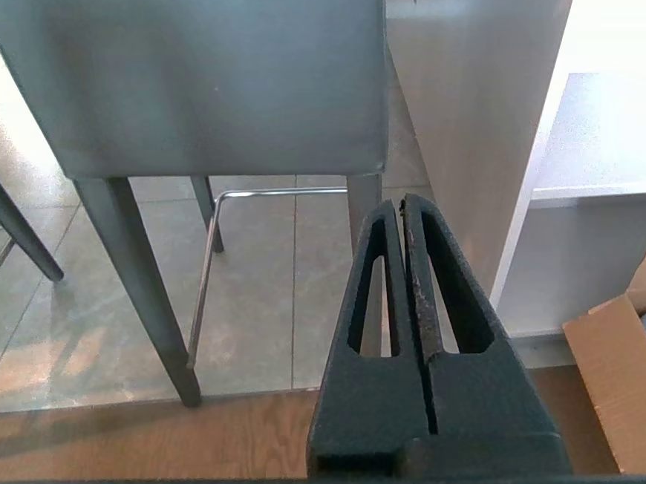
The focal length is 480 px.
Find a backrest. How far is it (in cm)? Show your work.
Pixel: (196, 66)
Opposite edges: (10, 69), (385, 69)
Apparent size = 385 - 10 = 375 px
True size ≈ 36.2 cm
Distance from the camera = focal length · true size / apparent size = 480 · 36.2 / 375 = 46.3 cm
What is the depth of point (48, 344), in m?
0.983
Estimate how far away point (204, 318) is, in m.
1.031
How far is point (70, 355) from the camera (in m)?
0.966
